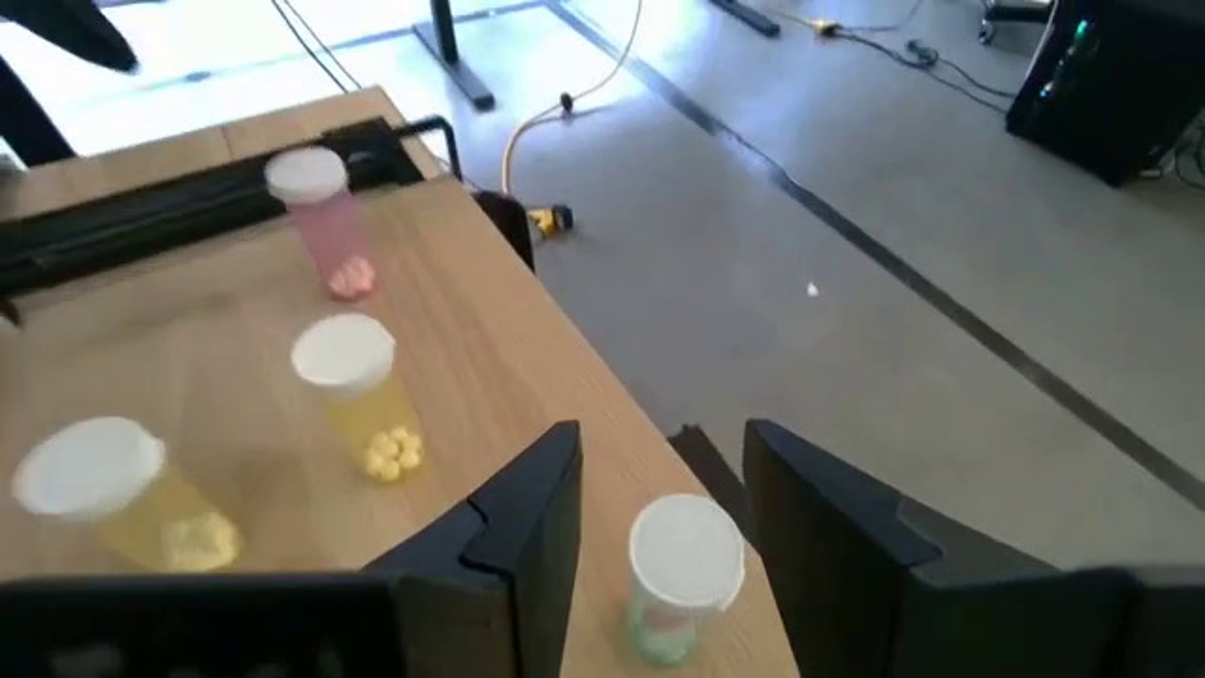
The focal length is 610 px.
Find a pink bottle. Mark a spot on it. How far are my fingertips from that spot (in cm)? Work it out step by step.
Where the fingertips would meet: pixel (673, 443), depth ≈ 10.9 cm
Pink bottle: pixel (304, 172), depth ≈ 22.4 cm
Ahead = object depth − fingertip depth = 22.4 − 10.9 = 11.5 cm
Right of the fingertips ≈ -12.5 cm
Down from the fingertips ≈ -8.0 cm
Total distance = √(ahead² + right² + down²) = √(11.5² + (-12.5)² + (-8.0)²) = 18.8 cm
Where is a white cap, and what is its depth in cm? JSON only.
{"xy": [95, 464], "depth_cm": 14.6}
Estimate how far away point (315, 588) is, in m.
0.04
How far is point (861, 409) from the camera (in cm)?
142.4
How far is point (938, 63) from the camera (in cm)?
254.3
